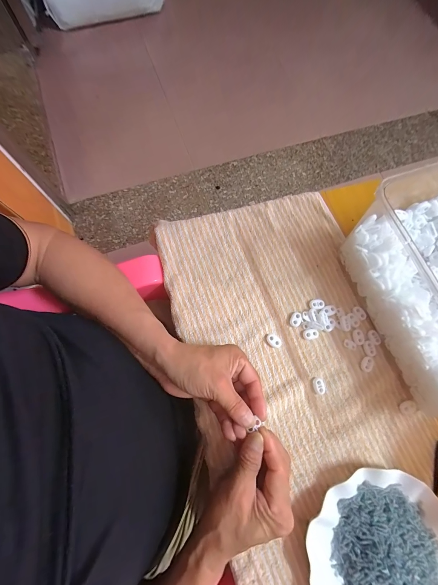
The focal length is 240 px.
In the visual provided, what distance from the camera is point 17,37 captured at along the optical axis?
997mm

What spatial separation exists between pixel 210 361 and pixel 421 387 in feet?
0.90

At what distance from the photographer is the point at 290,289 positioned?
37.4 cm

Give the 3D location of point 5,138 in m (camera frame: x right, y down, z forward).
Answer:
(-0.509, -0.368, 0.584)

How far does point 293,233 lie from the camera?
39.9cm

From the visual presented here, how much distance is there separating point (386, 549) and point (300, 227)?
1.372ft

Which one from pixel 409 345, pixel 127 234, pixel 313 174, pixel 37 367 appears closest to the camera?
pixel 37 367

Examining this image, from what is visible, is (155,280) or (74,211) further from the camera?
(74,211)

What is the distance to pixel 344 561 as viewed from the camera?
0.28 meters

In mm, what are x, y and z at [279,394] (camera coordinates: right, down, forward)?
(82, 137, 330)

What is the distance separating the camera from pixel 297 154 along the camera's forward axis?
1.08 meters

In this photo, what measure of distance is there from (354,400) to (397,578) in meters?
0.18

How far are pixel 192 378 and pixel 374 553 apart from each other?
28.8cm

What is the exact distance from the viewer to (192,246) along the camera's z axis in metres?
0.38

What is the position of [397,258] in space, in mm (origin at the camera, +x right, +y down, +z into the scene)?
(238, -45, 326)

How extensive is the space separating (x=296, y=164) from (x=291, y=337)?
0.99 meters

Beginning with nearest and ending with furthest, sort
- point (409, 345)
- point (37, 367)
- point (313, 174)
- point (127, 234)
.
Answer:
point (37, 367)
point (409, 345)
point (127, 234)
point (313, 174)

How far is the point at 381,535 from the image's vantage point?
0.28m

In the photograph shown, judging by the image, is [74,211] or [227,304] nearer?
[227,304]

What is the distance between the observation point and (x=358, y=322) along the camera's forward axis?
36.3 cm

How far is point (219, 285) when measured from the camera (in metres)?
0.37

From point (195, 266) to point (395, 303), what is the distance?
272 mm

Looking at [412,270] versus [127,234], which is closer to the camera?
[412,270]
